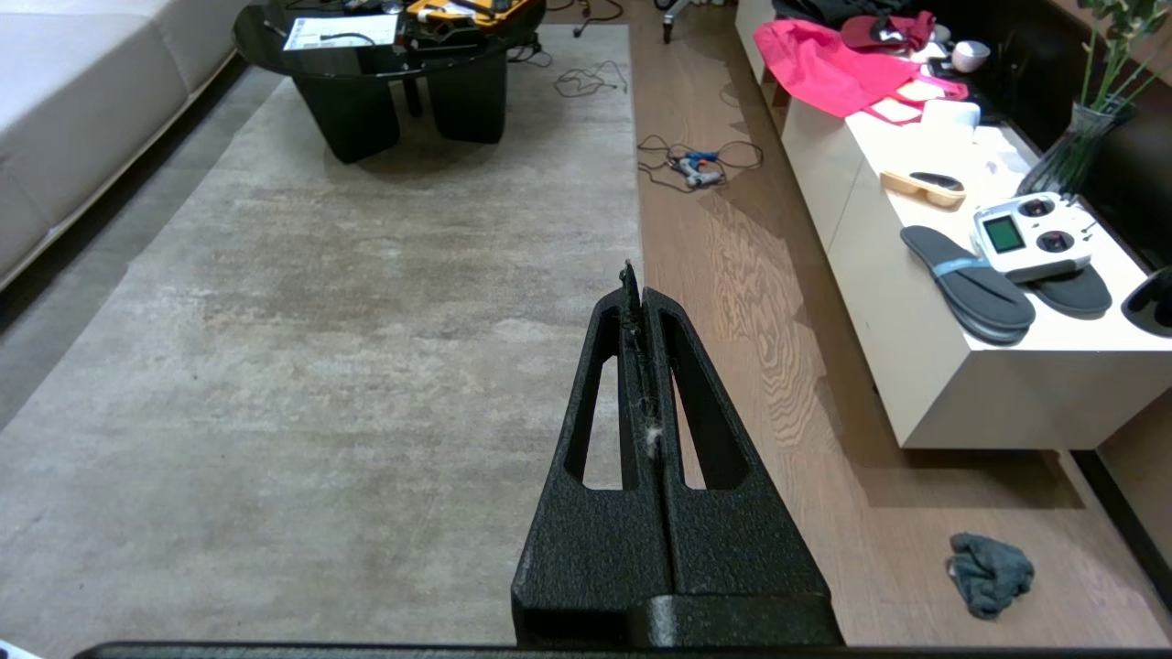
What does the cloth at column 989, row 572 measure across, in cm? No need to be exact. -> approx. 13 cm
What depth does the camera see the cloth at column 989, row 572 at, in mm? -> approx. 1017 mm
